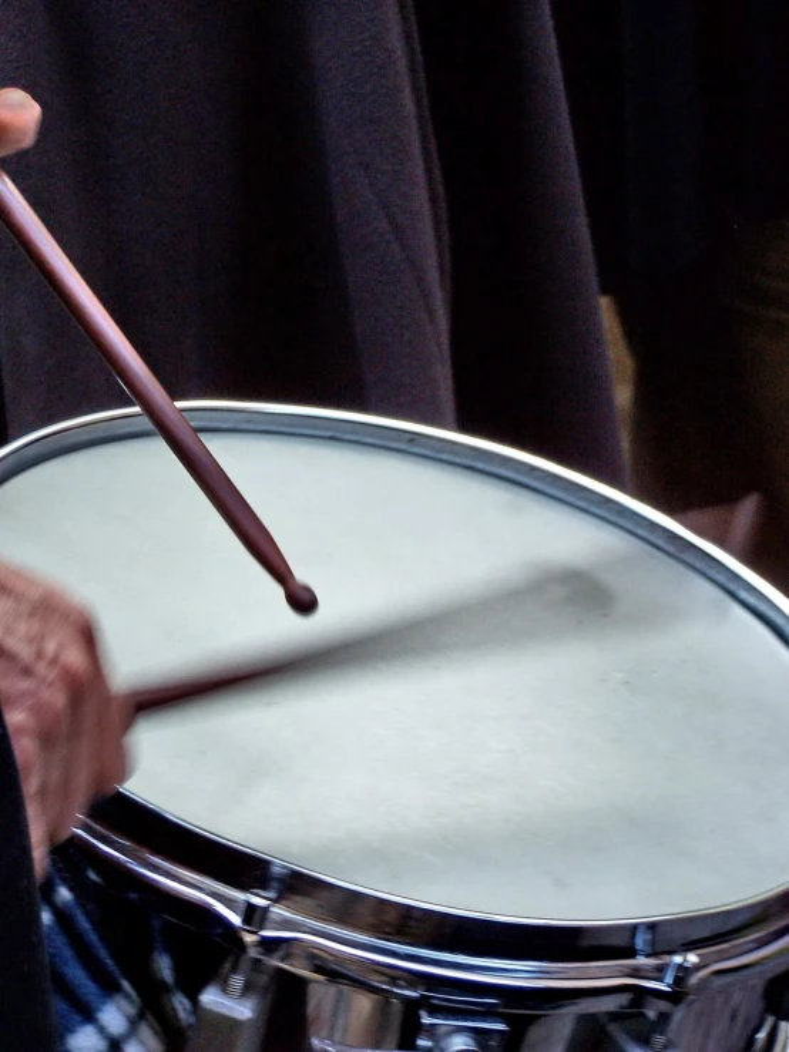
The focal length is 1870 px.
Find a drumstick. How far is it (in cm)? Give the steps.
Location: (200, 686)
Endpoints: (126, 703), (301, 662)
Apparent size = √((301 − 126)² + (703 − 662)²) = 180 px
Physical size ≈ 7.5 cm
Depth = focal length × physical size ÷ apparent size = 1870 × 7.5 ÷ 180 = 77.9 cm
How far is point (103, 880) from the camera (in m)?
0.827
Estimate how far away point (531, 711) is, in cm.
97.7
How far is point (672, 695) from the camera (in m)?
1.008
